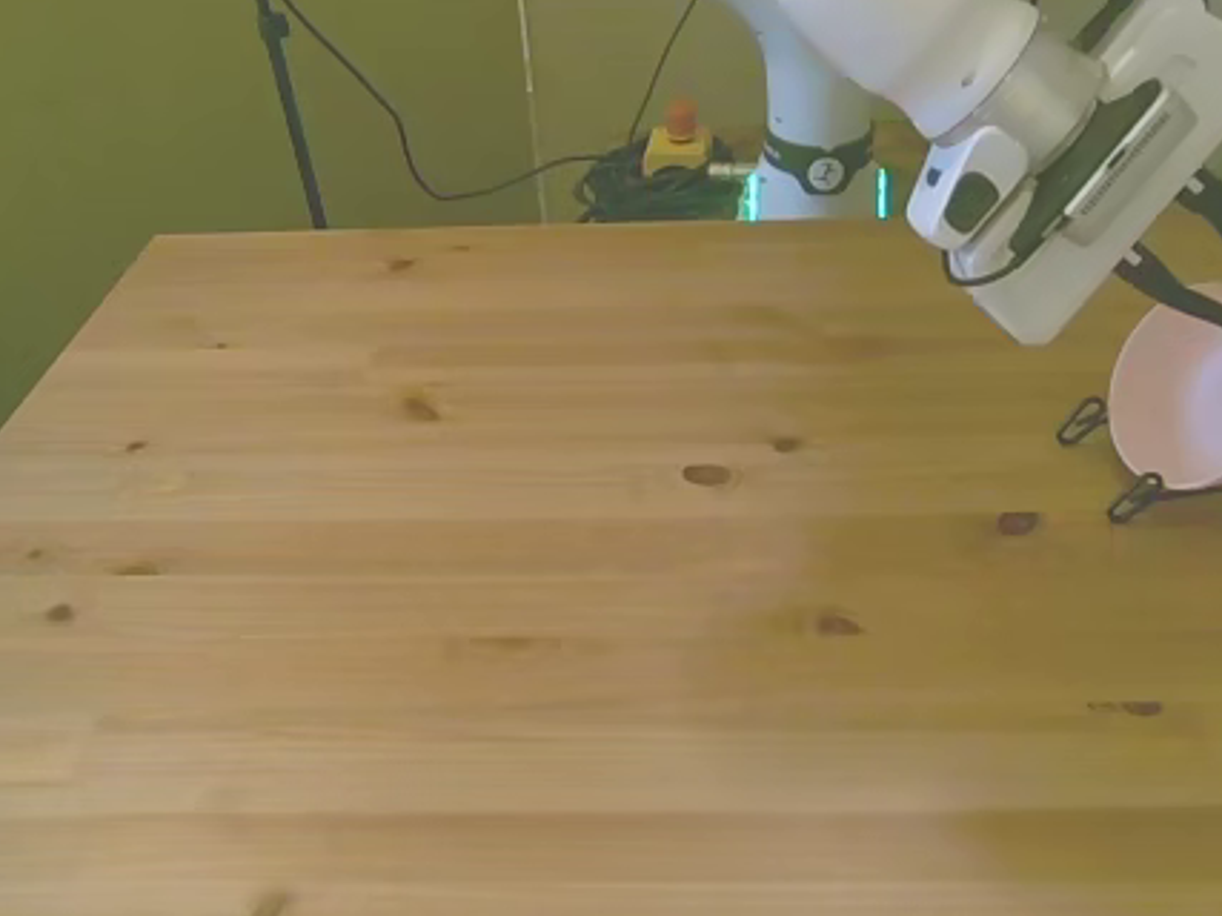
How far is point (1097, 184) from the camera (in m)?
0.61
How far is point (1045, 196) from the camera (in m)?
0.61
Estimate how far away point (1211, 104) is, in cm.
59.8
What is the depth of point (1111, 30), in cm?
60.4
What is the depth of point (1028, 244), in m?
0.62
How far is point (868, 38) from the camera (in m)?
0.57
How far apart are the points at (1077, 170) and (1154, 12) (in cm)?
8.8
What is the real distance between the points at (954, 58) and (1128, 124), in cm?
11.0
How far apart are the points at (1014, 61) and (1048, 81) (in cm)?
2.0
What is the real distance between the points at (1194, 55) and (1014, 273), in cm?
14.4
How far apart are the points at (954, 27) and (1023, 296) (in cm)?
15.5
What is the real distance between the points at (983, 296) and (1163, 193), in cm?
11.0
